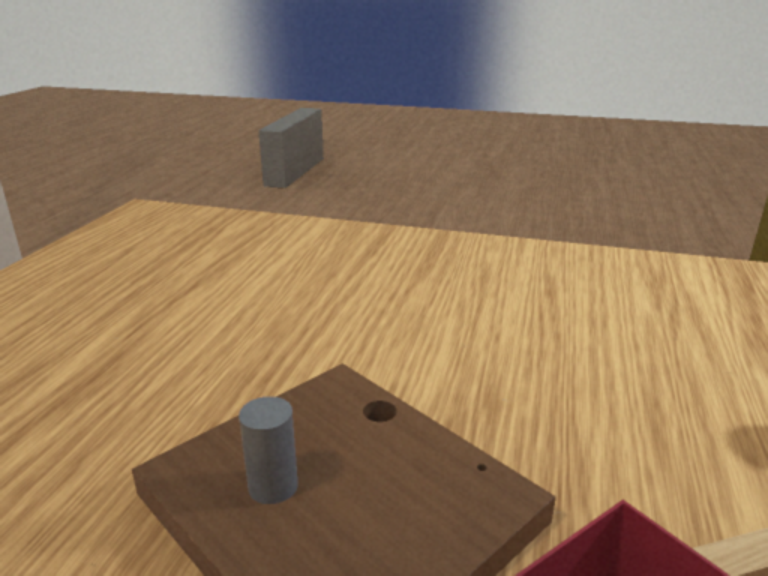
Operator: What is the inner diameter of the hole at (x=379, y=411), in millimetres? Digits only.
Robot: 24
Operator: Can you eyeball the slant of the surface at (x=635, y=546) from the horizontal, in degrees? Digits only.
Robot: 90
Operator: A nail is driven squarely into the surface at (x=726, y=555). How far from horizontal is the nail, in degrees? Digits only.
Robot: 90
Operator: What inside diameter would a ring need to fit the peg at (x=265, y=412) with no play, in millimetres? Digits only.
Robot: 29
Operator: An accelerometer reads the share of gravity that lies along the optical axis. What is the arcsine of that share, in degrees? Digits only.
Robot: 27
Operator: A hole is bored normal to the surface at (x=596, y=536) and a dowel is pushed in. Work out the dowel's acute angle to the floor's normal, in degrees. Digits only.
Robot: 90
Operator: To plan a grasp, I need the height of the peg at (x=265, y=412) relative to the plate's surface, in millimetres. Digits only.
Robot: 55
